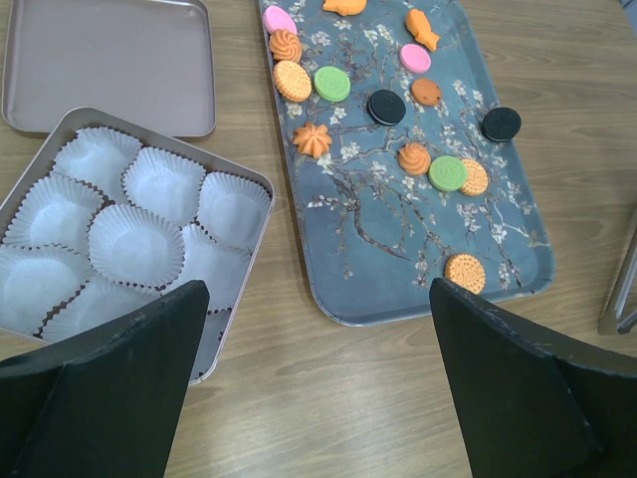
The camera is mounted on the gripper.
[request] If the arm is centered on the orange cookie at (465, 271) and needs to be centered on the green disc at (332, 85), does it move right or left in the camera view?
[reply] left
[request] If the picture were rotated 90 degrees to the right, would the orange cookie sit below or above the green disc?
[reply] below
